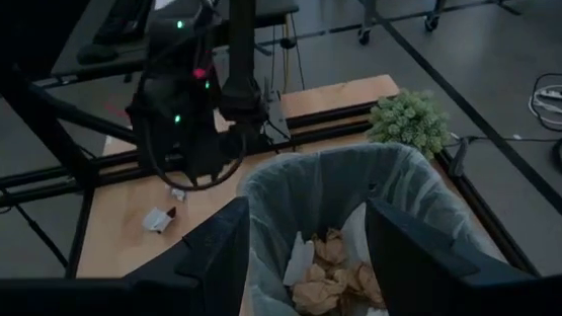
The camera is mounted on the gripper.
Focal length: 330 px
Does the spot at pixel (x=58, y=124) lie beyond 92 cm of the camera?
Nope
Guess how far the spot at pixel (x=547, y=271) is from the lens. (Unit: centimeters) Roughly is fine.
About 126 cm.
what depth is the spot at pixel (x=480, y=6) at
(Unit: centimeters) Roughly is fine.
The depth is 282 cm.
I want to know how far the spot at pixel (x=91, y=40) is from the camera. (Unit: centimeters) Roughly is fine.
108 cm or so.
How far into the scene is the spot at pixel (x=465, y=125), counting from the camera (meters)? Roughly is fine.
It's roughly 1.84 m from the lens.
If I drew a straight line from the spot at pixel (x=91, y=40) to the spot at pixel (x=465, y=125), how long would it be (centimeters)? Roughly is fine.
They're about 187 cm apart.
